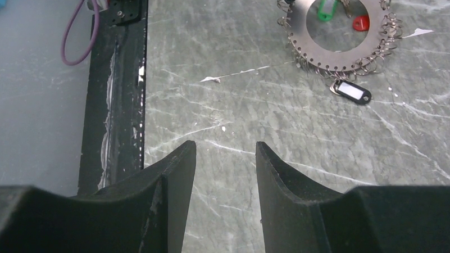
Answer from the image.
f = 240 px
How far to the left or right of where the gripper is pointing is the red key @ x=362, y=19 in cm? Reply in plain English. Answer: Maybe 18.8 centimetres to the right.
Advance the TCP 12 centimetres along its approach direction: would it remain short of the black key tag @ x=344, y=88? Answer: Yes
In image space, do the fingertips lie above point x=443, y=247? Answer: Yes.
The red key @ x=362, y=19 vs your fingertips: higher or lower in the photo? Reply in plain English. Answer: The red key @ x=362, y=19 is higher in the photo.
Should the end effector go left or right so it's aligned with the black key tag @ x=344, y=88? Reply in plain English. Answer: Pretty sure it's right.
